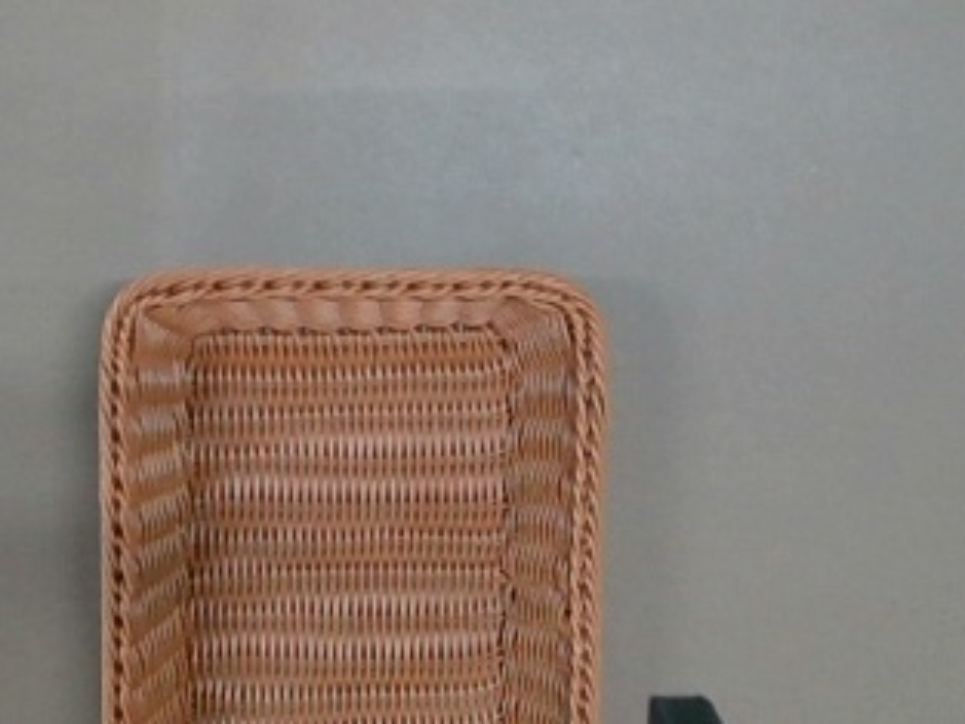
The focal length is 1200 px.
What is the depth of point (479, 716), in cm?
64.5
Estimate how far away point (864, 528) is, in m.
0.653
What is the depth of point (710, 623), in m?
0.652
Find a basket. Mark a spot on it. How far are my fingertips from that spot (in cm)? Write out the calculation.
Where the fingertips would meet: pixel (299, 722), depth ≈ 16.4 cm
Basket: pixel (353, 460), depth ≈ 63.4 cm
Ahead = object depth - fingertip depth = 63.4 - 16.4 = 47.0 cm
Right of the fingertips ≈ -0.2 cm
Down from the fingertips ≈ 3.2 cm
Distance = sqrt(ahead^2 + right^2 + down^2) = sqrt(47.0^2 + (-0.2)^2 + 3.2^2) = 47.1 cm
